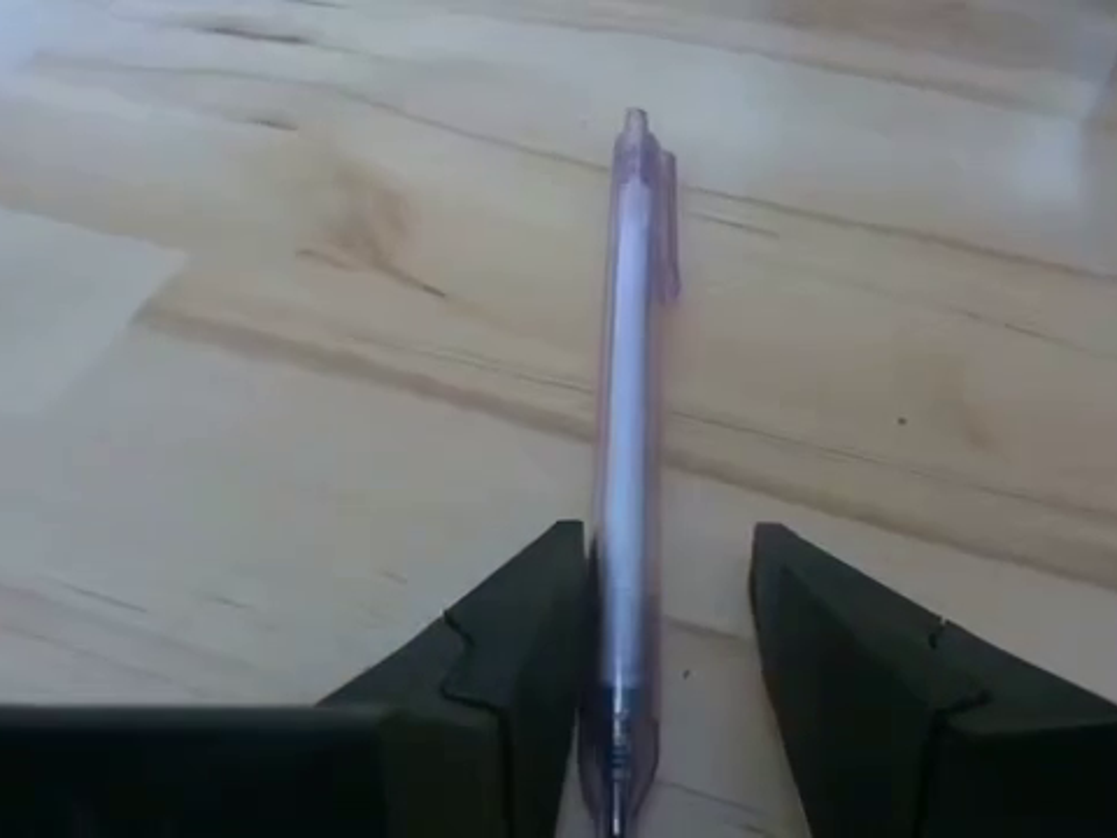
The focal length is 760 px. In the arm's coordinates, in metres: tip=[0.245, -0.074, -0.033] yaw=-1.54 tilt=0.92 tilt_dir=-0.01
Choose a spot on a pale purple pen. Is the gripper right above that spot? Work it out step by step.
Pale purple pen: pixel (622, 443)
Where the gripper would land: (670, 551)
Error right in the picture ≈ -0.008 m
Error up in the picture ≈ 0.012 m
Picture right, in the arm's axes = (cos(yaw), sin(yaw)) = (cos(-1.54), sin(-1.54)) = (0.031, -1.000)
Picture up, in the arm's axes = (-sin(yaw), cos(yaw)) = (1.000, 0.031)
Move = error right × picture right + error up × picture up = -0.008 × (0.031, -1.000) + 0.012 × (1.000, 0.031) = (0.012, 0.008) m
Target = tip + move = (0.245, -0.074) + (0.012, 0.008) = (0.257, -0.066) m
Distance to move = √(0.012² + 0.008²) = 0.014 m
Lined up (within 0.02 m)? 0.014 < 0.02, so yes
